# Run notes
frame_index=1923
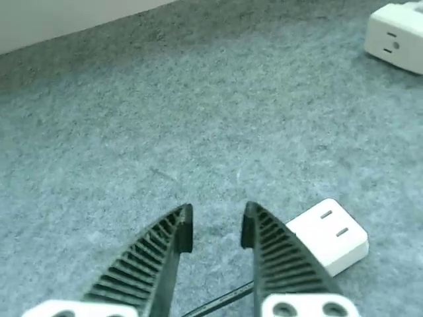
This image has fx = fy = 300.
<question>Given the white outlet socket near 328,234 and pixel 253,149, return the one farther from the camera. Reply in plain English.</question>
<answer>I think pixel 253,149.</answer>
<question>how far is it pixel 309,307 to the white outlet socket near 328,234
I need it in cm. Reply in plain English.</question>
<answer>~8.0 centimeters</answer>
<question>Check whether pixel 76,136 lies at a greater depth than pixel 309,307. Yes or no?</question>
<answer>Yes.</answer>
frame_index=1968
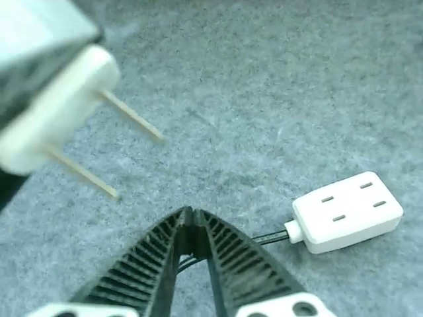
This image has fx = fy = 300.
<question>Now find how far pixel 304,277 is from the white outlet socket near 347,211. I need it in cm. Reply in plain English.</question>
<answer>I'd say 4.3 centimeters.</answer>
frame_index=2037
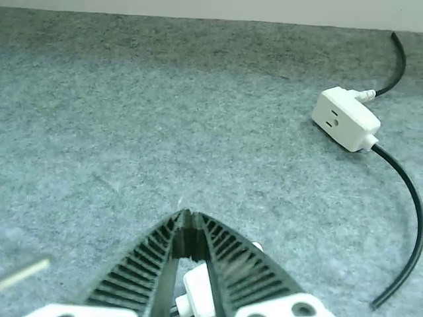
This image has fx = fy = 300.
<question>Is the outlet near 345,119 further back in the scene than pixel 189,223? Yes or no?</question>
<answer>Yes.</answer>
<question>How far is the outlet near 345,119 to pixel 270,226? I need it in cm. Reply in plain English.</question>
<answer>roughly 14.5 centimeters</answer>
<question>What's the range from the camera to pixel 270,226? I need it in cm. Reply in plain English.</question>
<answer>Pixel 270,226 sits about 28.1 centimeters away.</answer>
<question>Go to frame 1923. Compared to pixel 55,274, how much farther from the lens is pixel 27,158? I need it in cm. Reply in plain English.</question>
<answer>Estimated 9.4 centimeters.</answer>
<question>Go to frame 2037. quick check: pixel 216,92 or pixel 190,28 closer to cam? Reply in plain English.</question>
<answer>Looks like pixel 216,92.</answer>
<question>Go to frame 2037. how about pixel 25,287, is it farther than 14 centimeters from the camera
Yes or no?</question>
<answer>Yes.</answer>
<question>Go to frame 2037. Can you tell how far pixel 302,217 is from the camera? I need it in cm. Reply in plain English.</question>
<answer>I'd say 28.6 centimeters.</answer>
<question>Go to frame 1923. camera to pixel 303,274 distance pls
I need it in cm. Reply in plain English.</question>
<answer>About 8.9 centimeters from the camera.</answer>
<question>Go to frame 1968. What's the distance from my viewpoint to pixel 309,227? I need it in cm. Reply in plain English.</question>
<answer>Estimated at 15.2 centimeters.</answer>
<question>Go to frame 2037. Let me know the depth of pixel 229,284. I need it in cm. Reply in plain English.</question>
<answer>8.3 centimeters or so.</answer>
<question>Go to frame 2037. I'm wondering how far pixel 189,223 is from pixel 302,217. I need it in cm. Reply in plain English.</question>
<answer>~19.5 centimeters</answer>
